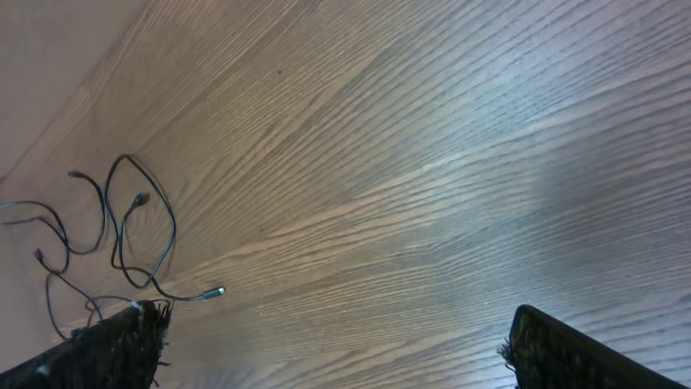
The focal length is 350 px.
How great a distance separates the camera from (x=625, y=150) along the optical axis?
10.37 inches

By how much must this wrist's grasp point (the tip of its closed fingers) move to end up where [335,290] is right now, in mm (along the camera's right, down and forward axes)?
(-8, 79, 315)

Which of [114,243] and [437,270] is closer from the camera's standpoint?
[437,270]

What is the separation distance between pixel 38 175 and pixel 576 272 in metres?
0.964

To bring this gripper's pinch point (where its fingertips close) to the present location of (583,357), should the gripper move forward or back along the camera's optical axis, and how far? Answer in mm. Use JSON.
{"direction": "back", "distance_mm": 27}

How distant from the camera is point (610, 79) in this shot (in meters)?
0.262

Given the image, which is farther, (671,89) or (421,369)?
(421,369)

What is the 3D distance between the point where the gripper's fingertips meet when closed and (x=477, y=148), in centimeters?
26.1

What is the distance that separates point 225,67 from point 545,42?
35.5 cm

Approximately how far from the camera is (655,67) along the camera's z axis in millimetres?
249

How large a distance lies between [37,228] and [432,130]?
2.967 ft

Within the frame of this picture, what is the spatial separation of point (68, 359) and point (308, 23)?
0.381 m

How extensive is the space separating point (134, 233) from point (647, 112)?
2.245 ft

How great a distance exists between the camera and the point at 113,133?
0.582 m

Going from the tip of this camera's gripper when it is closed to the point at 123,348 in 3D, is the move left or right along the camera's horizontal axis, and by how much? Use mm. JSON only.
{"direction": "left", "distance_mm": 49}

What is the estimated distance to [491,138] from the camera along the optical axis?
30.7 cm

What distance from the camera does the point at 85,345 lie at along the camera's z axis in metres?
0.069

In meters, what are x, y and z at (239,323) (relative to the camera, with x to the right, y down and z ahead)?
(-0.147, 0.186, 0.498)

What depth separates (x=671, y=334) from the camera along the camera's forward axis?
266mm

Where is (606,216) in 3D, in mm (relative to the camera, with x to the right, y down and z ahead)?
(209, 19, 275)

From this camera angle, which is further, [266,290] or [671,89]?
[266,290]

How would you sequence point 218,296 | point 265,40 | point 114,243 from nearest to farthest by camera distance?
point 265,40 < point 218,296 < point 114,243

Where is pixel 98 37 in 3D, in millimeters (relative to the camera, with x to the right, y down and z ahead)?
(-371, -237, 528)

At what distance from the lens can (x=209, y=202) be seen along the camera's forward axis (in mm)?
492

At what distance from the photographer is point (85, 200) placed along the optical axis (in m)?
0.658

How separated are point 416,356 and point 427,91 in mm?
272

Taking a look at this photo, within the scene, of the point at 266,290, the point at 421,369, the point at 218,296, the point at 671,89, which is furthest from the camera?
the point at 218,296
